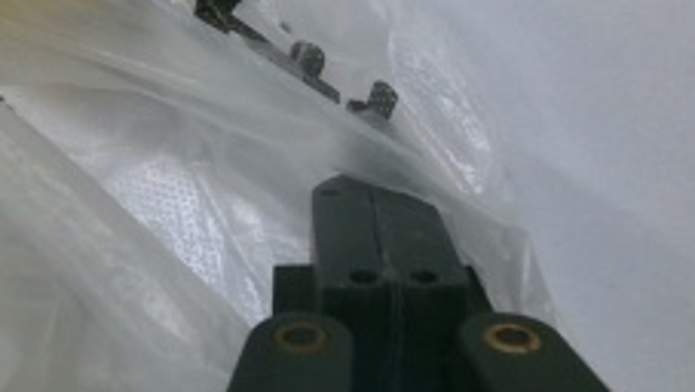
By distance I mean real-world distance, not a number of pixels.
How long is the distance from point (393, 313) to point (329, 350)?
0.044 feet

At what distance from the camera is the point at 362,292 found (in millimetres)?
79

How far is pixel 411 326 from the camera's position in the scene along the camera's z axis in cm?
8.0

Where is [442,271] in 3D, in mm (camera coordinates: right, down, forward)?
(11, 9, 83)

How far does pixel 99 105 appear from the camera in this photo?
15.8 cm

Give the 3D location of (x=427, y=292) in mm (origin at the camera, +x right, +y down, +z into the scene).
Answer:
(9, 11, 80)

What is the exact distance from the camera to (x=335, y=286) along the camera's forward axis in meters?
0.079

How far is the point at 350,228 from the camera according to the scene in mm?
94

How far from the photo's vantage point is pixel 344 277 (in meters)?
0.081

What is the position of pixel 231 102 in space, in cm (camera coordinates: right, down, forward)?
(-2.6, -2.1, 14.7)

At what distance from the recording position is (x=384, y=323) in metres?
0.080

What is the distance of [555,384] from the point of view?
6.4cm

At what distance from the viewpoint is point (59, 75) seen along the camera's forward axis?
0.158m
